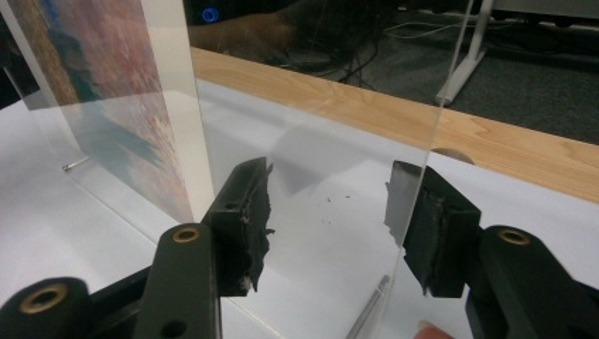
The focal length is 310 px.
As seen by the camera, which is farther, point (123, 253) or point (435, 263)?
point (123, 253)

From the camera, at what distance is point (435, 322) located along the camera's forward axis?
7.10 inches

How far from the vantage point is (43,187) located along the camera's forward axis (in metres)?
0.31

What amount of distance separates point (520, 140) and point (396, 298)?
0.21m

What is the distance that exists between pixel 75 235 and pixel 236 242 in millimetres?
261

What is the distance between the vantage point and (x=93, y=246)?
0.25 metres

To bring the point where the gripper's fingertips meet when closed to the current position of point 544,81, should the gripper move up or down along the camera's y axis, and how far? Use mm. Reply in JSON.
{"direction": "up", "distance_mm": 387}

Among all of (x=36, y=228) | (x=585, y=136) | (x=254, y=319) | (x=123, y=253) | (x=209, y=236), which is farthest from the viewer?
(x=585, y=136)

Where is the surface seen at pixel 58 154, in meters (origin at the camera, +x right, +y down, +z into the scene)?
(-0.272, -0.016, 0.345)

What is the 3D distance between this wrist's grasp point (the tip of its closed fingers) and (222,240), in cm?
4.8

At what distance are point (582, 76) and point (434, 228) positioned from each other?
5.742 feet

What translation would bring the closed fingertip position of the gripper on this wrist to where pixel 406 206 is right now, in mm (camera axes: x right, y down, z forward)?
(20, 4, -30)

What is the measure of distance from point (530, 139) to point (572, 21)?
1.79 m

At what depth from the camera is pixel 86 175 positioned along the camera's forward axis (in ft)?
1.03

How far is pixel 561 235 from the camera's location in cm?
20.6

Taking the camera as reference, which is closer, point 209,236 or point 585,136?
point 209,236

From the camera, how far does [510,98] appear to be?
1272 mm

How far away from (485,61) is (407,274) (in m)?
1.63

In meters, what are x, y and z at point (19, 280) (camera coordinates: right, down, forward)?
(-0.218, 0.087, 0.238)

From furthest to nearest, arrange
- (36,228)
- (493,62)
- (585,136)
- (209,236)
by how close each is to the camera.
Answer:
(493,62) → (585,136) → (36,228) → (209,236)

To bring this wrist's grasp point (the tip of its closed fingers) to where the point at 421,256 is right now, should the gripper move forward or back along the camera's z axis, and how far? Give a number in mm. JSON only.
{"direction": "back", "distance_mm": 34}

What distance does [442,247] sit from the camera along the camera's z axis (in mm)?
72

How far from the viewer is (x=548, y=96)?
4.083 ft

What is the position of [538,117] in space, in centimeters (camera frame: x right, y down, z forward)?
(92.2, -19.6, 117.0)

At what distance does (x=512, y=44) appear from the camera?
5.012 feet

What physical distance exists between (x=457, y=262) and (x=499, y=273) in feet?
0.05
